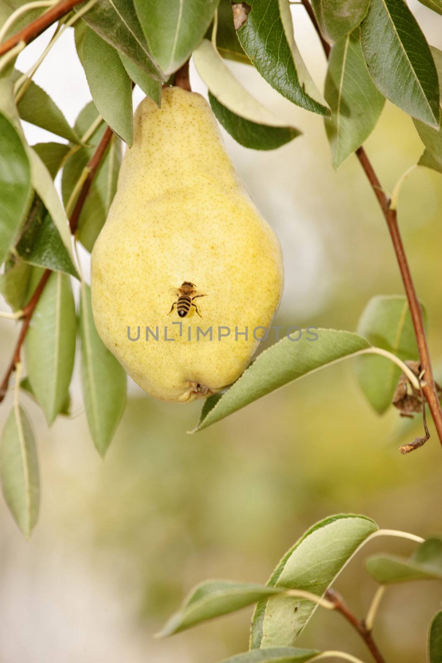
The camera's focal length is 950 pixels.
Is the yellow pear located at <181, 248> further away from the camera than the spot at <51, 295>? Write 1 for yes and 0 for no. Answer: 0
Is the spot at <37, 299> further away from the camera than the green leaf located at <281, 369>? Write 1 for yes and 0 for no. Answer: 1
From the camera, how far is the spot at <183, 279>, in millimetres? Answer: 321
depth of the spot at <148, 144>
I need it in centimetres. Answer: 35.5
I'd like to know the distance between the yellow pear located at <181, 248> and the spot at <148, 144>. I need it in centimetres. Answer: 5.4
